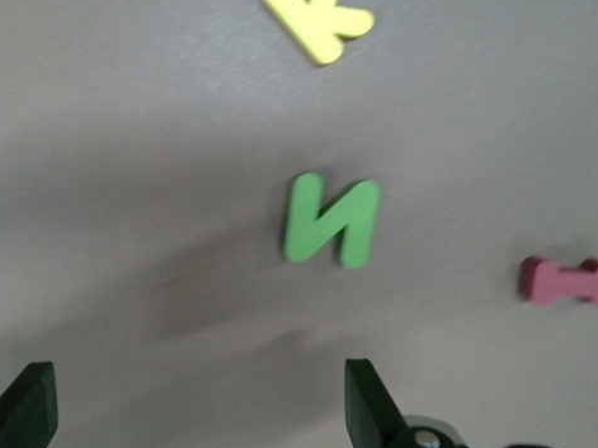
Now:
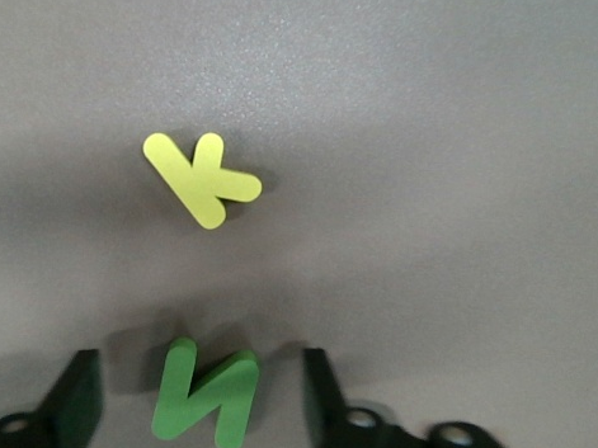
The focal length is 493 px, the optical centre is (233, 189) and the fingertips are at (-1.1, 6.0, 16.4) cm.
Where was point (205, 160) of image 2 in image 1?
out of view
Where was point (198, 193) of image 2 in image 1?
[314, 31]
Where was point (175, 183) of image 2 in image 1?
[294, 23]
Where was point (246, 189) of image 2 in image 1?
[359, 24]
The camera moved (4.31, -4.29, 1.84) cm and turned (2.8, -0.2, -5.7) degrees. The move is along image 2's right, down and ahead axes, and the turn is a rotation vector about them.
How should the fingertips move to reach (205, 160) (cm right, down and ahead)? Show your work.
Same point in image 1: out of view, so can't triangulate
Depth ~ 14.5 cm
Right of the camera = (x - centre x) * depth / focal length = (205 - 233) * 14.5 / 493 = -0.8 cm
Down from the camera = (y - centre y) * depth / focal length = (160 - 189) * 14.5 / 493 = -0.9 cm
From the fingertips = (right, down, depth) - fingertips = (-0.8, -0.9, 14.5) - (-1.1, 6.0, 16.4) = (0.3, -6.9, -1.9) cm
Between the fingers? no
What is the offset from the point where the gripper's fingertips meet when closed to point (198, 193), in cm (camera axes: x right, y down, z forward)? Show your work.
Same point in image 1: (314, 31)
Lens distortion: small
Corrected for the turn = (314, 31) rotated by (-2.8, 0.2, 5.7) degrees = (329, 66)
Shift in x = 329 - 198 = 131 px
Pixels from centre = 329 - 233 = 96 px
Depth = (focal length * move right - pixels from centre * move ahead) / shift = (493 * 4.31 - 96 * 1.84) / 131 = (2124.83 - 176.64) / 131 = 1948.19 / 131 = 14.9 cm
Right of the camera = (x - centre x) * depth / focal length = (198 - 233) * 14.9 / 493 = -1.1 cm
Down from the camera = (y - centre y) * depth / focal length = (193 - 189) * 14.9 / 493 = 0.1 cm
From the fingertips = (right, down, depth) - fingertips = (-1.1, 0.1, 14.9) - (-1.1, 6.0, 16.4) = (0.0, -5.9, -1.5) cm
Between the fingers? no
